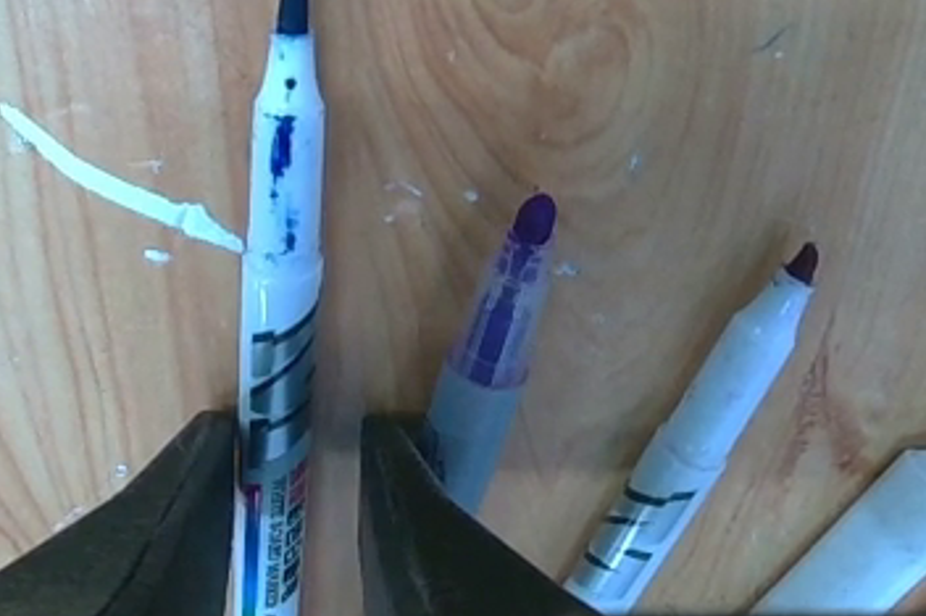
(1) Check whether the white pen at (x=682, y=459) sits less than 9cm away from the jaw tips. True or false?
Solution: True
